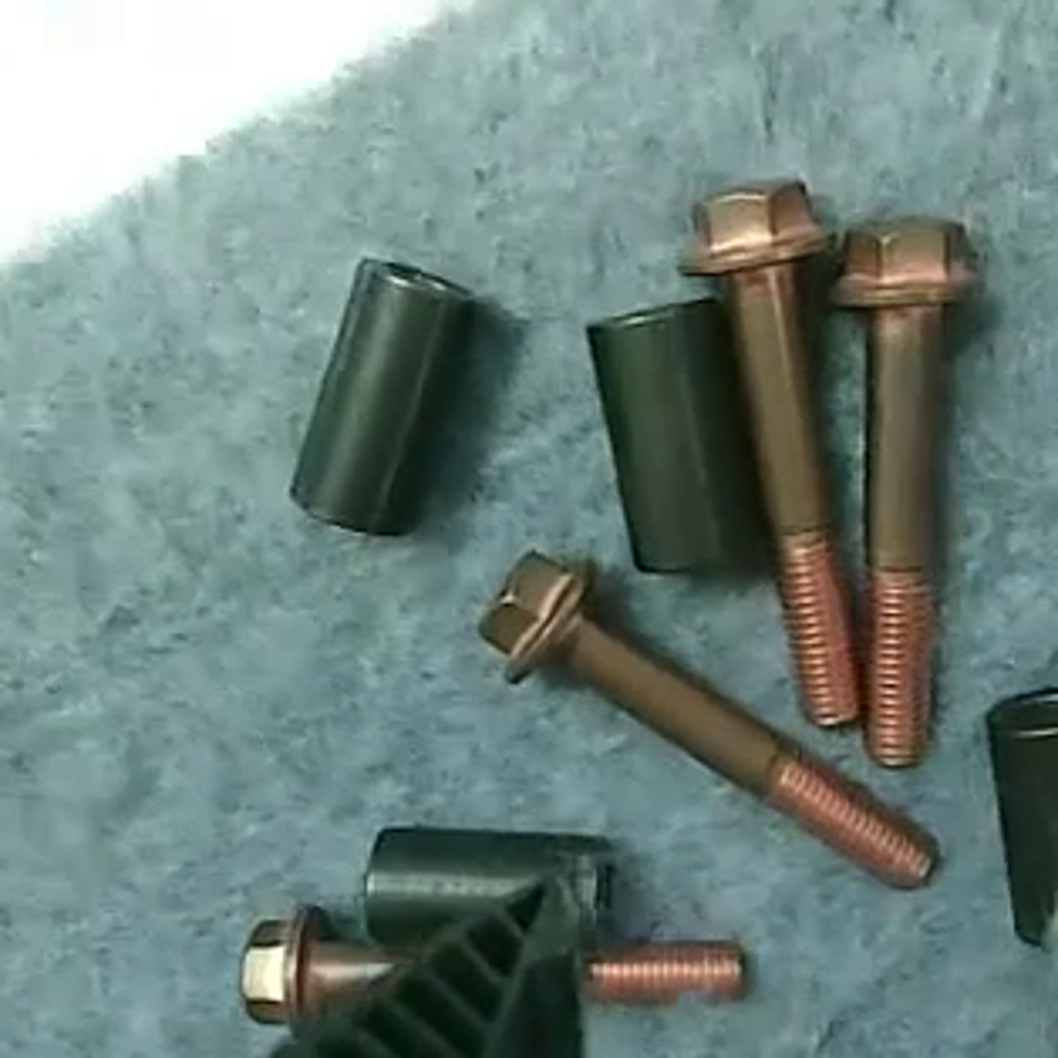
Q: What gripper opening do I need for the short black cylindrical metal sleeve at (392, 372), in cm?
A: 1.7
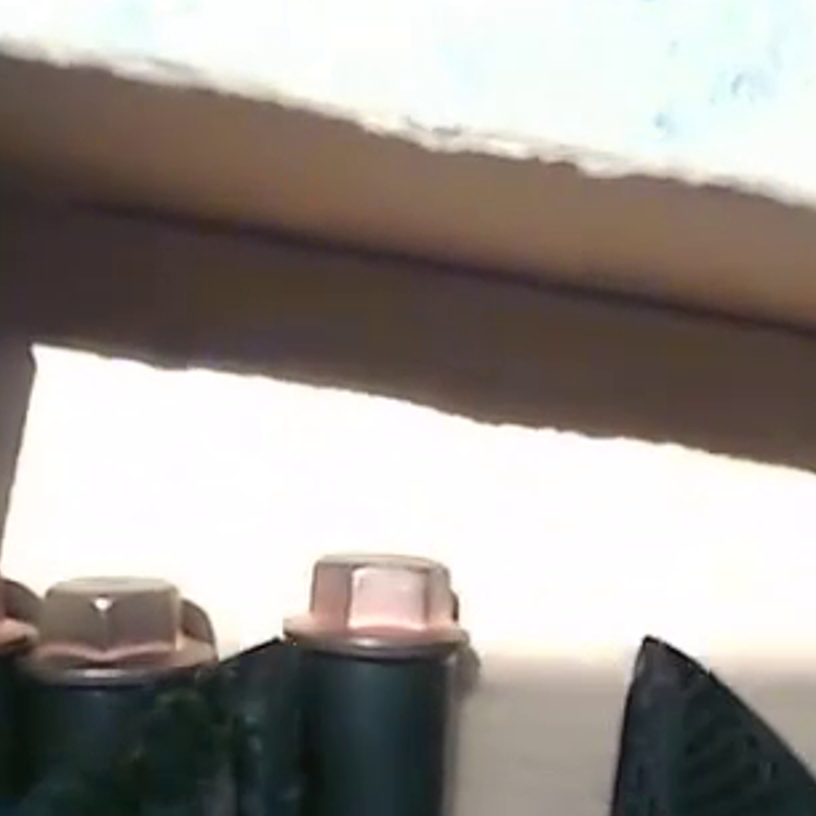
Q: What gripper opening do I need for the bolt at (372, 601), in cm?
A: 1.1
